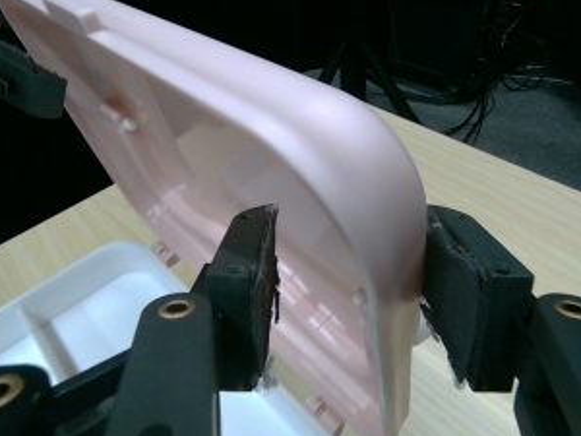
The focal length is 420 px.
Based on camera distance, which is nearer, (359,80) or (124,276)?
(124,276)

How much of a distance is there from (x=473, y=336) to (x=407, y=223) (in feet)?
0.081

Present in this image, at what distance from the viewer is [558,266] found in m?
0.380

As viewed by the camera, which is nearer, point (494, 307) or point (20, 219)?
point (494, 307)

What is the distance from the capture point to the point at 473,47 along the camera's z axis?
1.639 m

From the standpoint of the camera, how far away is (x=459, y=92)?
1820mm

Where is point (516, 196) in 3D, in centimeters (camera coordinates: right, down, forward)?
(25.0, -2.4, 45.2)

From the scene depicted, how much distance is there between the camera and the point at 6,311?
36.9cm

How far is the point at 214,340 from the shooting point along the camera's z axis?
0.062m

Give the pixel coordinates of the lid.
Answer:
(289,202)

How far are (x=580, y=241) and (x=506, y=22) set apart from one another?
177.5 centimetres

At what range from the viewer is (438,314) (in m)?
0.089

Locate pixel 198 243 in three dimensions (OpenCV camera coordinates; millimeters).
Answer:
(-57, 16, 265)

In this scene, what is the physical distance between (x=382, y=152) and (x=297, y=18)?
5.500 ft

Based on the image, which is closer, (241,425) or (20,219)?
(241,425)

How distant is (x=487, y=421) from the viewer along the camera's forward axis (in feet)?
0.969

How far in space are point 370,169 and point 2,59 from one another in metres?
0.184

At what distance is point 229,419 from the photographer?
12.33 inches
